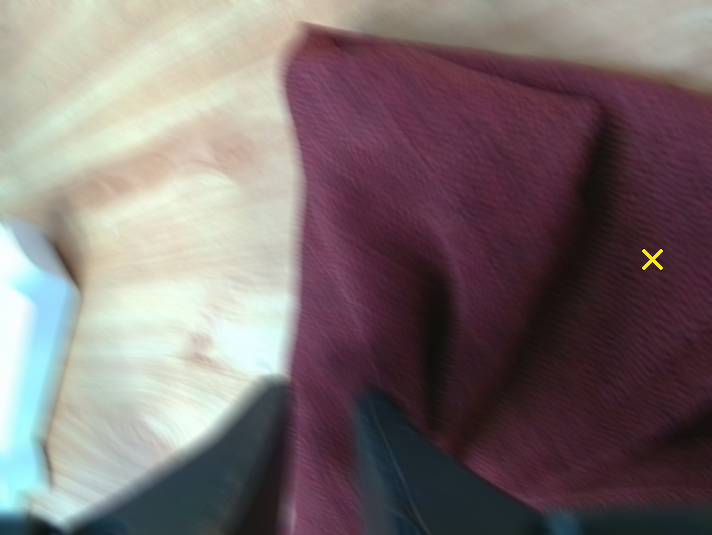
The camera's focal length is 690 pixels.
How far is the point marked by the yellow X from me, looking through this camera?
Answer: 106 millimetres
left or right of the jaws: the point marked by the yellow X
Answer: Right
